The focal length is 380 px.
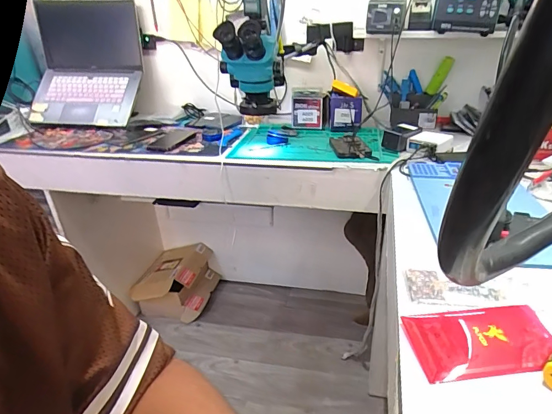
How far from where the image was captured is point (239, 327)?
1.500m

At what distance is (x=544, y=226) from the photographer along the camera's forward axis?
24.5 cm

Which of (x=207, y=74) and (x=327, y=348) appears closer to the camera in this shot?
(x=207, y=74)

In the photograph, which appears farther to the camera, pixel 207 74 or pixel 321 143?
pixel 207 74

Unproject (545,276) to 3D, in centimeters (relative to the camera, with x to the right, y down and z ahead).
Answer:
(37.1, 9.6, 49.8)

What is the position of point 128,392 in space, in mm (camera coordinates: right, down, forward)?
(-112, 142, 298)

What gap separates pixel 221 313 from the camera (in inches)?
61.88

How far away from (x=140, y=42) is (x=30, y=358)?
3.794ft

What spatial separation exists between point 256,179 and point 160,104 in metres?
0.564

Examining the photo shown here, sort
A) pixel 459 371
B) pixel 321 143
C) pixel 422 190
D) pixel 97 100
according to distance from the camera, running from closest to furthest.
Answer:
pixel 459 371 → pixel 422 190 → pixel 321 143 → pixel 97 100

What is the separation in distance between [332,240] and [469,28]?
914 mm

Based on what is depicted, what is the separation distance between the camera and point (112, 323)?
0.296m

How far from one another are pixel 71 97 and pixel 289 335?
109.4cm

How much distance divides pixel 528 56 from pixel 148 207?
5.218 feet

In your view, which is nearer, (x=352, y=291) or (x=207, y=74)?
(x=207, y=74)

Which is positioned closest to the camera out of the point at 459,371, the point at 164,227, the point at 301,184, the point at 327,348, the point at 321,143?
the point at 459,371

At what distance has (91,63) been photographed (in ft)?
3.937

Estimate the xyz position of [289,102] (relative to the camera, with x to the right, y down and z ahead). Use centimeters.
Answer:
(4.1, -30.5, 112.5)

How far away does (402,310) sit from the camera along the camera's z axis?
45.1cm

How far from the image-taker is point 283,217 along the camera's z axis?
153.6 centimetres

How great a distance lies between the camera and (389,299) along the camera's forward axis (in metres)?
0.980

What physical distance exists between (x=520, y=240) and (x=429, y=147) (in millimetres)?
740

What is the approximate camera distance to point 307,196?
0.951 metres
